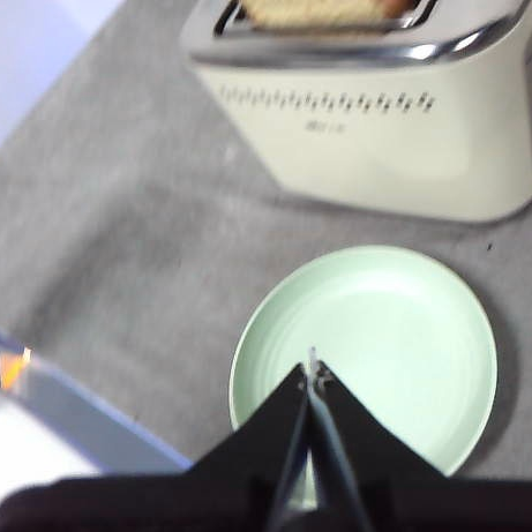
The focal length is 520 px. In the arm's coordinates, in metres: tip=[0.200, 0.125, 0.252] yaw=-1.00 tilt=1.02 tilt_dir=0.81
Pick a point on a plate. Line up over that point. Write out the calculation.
Plate: at (395, 335)
Spot straight below the gripper: (446, 529)
Offset right in the picture ≈ -0.019 m
Offset up in the picture ≈ 0.135 m
Picture right, in the arm's axes = (cos(yaw), sin(yaw)) = (cos(-1.00), sin(-1.00)) = (0.540, -0.841)
Picture up, in the arm's axes = (-sin(yaw), cos(yaw)) = (0.841, 0.540)
Move = offset right × picture right + offset up × picture up = -0.019 × (0.540, -0.841) + 0.135 × (0.841, 0.540) = (0.103, 0.089) m
Target = tip + move = (0.200, 0.125) + (0.103, 0.089) = (0.303, 0.214) m
Distance to move = √(0.103² + 0.089²) = 0.136 m
Lined up already (within 0.02 m)? 0.136 ≥ 0.02, so no
